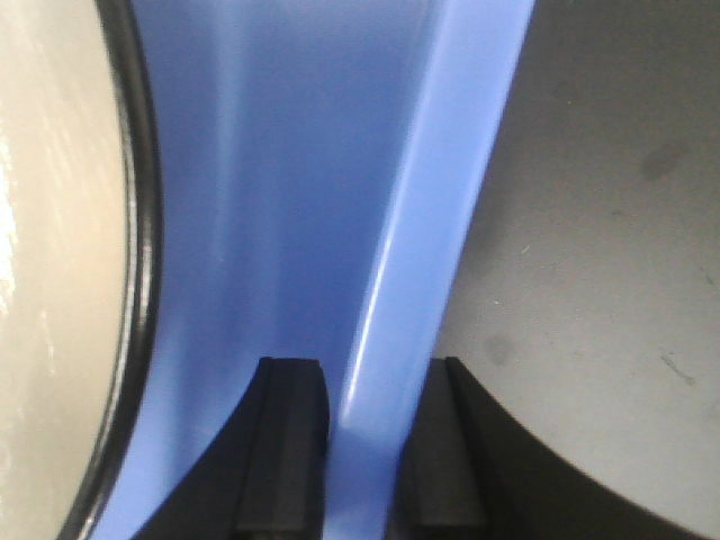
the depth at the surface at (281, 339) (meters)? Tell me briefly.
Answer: About 0.15 meters from the camera.
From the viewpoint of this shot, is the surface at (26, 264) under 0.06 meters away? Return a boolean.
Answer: False
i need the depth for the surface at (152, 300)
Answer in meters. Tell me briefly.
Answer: Close to 0.11 meters.
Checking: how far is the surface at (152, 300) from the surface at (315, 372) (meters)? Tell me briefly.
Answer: Just about 0.04 meters.
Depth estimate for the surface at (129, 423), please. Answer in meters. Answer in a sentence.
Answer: The camera is 0.10 meters from the surface at (129, 423).
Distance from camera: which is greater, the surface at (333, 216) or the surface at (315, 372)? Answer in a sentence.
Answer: The surface at (333, 216) is deeper.
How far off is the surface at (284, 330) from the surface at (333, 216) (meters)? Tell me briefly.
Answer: Straight line: 0.03 meters.
